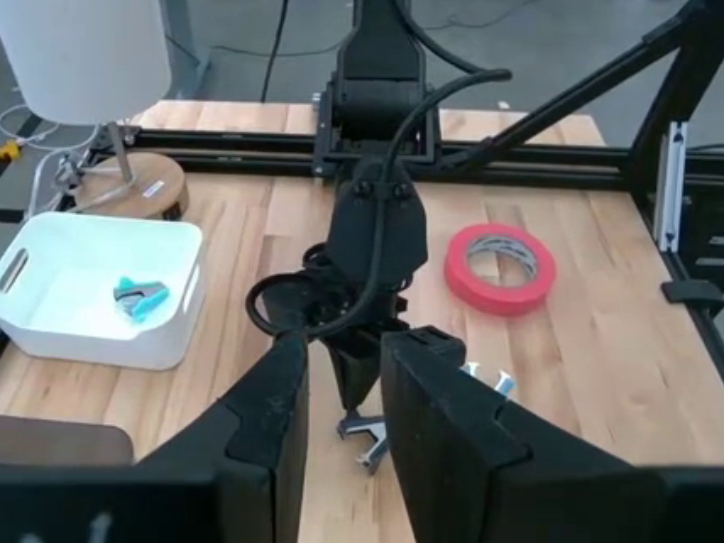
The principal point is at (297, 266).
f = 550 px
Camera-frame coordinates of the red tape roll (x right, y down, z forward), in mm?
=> (244, -29, 641)
